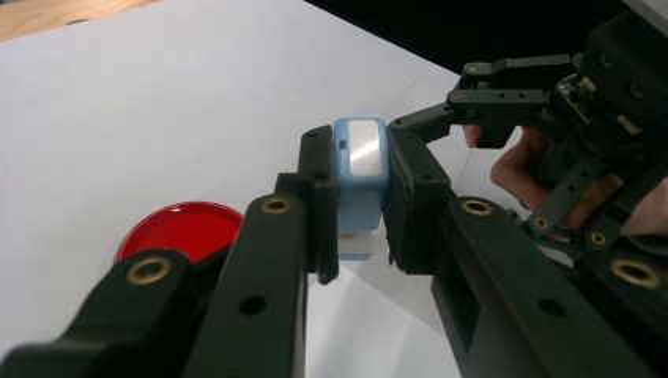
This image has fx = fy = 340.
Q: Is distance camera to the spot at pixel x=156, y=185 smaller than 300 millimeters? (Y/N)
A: Y.
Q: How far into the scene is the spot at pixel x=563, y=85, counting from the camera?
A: Looks like 17.8 centimeters.
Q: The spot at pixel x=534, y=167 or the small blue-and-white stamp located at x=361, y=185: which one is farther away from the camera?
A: The spot at pixel x=534, y=167, by depth.
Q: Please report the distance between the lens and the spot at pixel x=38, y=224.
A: 19.4 centimeters, roughly.
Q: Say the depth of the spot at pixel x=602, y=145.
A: The camera is 16.1 centimeters from the spot at pixel x=602, y=145.
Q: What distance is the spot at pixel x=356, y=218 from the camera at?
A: The camera is 11.4 centimeters from the spot at pixel x=356, y=218.
